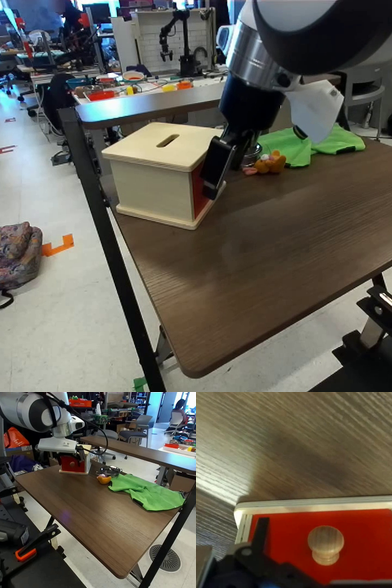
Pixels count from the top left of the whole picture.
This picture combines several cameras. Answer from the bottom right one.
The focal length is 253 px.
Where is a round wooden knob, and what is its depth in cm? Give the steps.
Pixel: (325, 542)
Opposite edges: (325, 525), (325, 565)
Span in the image = 565 - 525 = 40 px
Actual span ~ 2.7 cm
Distance = focal length * actual span / span in the image = 253 * 2.7 / 40 = 17.1 cm
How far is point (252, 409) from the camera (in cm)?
17.3
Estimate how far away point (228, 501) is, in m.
0.227
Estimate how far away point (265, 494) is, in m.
0.221
